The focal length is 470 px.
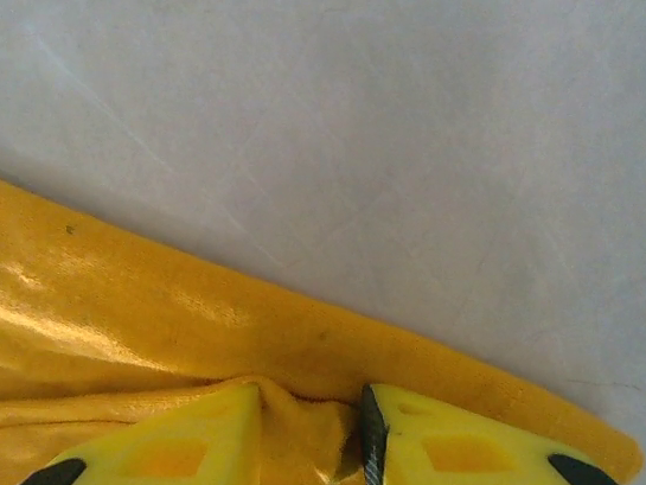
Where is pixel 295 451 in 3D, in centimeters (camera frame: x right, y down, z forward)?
(-0.5, 4.2, 9.3)

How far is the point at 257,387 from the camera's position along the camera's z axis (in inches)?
3.56

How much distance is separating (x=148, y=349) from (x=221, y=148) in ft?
0.138

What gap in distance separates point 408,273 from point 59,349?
7.3cm

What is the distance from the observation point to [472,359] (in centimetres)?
8.9

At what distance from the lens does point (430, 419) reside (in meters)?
0.075

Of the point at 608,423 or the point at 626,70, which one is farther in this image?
the point at 608,423

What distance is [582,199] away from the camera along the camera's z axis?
78mm

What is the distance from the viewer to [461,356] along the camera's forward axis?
0.292 feet

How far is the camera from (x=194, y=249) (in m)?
0.092

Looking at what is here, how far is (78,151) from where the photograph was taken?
0.087 m

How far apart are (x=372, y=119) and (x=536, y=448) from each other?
0.055 m

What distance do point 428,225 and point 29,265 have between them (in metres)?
0.077

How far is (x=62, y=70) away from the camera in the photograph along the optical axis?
0.082m

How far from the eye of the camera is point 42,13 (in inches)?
3.10

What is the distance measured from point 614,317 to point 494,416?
0.028 meters

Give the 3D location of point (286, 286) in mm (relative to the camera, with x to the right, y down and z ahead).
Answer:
(-7, 9, 92)

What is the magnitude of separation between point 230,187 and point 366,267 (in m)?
0.029

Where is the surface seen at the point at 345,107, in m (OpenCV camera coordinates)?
(0.004, -0.023, 0.077)
